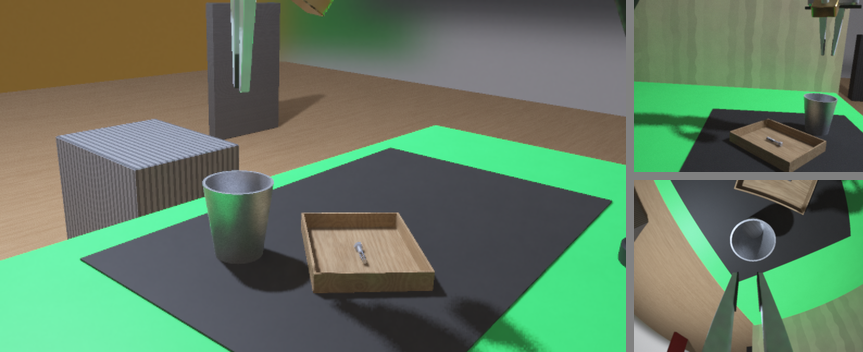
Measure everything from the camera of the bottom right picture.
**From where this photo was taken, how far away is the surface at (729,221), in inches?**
It's 10 in away.

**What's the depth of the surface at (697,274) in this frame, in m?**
That's 1.17 m.

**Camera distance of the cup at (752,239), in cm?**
28 cm from the camera.

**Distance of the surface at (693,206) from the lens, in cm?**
24 cm or so.

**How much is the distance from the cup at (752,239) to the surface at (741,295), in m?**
I'd say 0.21 m.

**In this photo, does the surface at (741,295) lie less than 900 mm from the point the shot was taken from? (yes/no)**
yes

